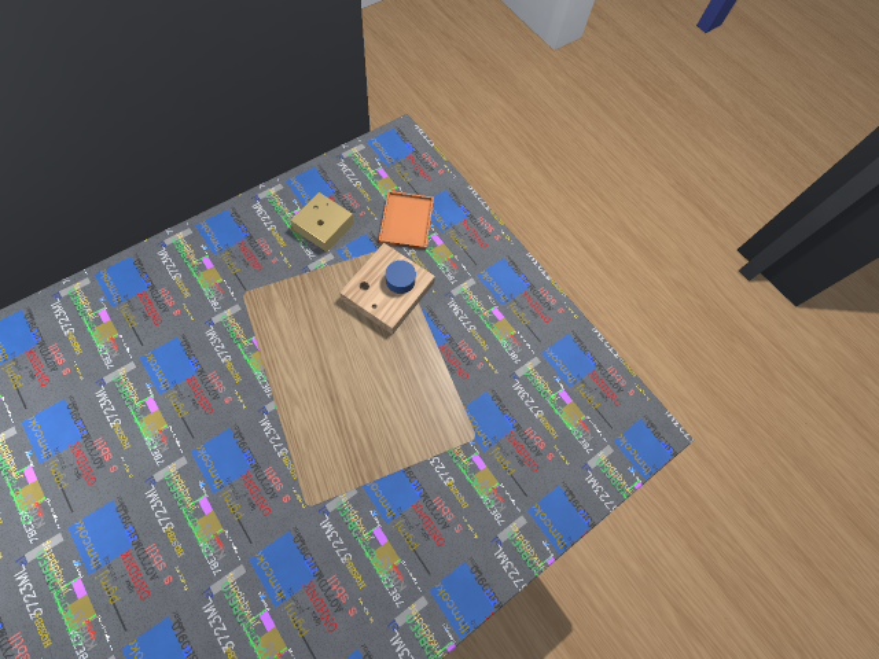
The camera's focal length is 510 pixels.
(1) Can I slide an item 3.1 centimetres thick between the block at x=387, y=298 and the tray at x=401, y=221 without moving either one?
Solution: no
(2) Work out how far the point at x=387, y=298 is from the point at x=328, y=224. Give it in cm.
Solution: 18.2
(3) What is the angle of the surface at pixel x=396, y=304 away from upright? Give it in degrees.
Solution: 90
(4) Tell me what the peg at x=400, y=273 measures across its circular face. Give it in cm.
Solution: 5.2
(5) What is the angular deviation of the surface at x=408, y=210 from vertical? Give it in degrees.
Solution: 90
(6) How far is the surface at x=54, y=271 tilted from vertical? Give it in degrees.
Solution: 0
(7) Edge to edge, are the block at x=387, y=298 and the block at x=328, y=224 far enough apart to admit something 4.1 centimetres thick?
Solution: yes
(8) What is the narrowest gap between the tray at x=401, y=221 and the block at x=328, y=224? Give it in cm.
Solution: 5.3
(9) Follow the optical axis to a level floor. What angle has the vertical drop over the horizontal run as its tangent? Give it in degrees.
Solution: 67
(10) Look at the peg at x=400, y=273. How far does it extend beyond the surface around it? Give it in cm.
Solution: 2.5
